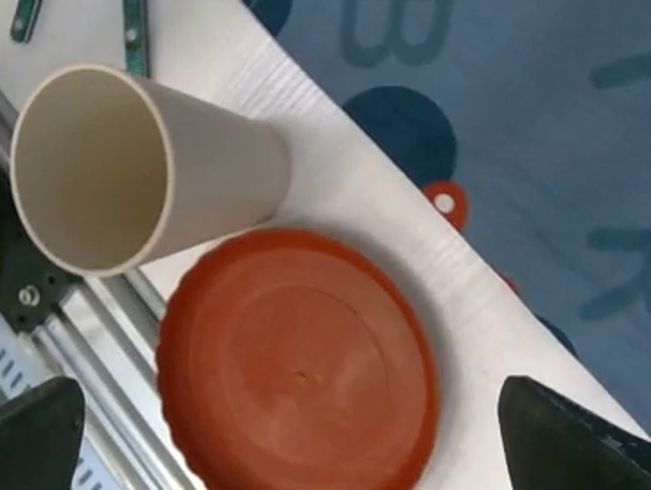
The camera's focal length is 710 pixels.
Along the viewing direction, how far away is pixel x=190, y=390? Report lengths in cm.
Close to 42.4 cm.
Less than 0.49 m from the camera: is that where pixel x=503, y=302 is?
Yes
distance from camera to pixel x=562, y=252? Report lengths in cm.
Roughly 33.4 cm from the viewpoint.
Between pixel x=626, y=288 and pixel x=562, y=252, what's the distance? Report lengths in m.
Estimated: 0.033 m.
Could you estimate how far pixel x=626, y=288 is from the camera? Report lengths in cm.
Depth: 32.3 cm.
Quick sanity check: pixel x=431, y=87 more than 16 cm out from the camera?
Yes
